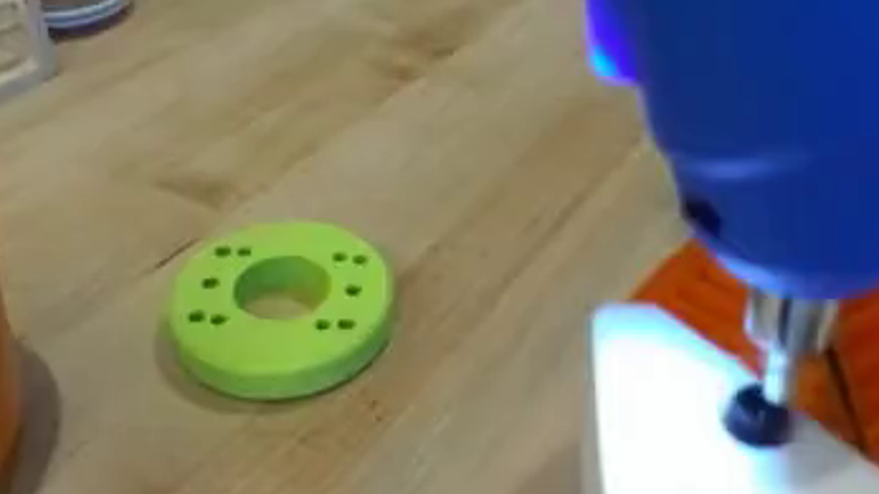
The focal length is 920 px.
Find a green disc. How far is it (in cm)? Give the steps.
Pixel: (264, 355)
Edge pixels: (168, 311), (391, 311)
Span in the image = 391 - 168 = 223 px
Real span: about 8.5 cm
Depth = focal length * real span / span in the image = 920 * 8.5 / 223 = 35.1 cm
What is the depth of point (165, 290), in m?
0.394
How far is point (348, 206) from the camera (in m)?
0.447
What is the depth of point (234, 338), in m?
0.350
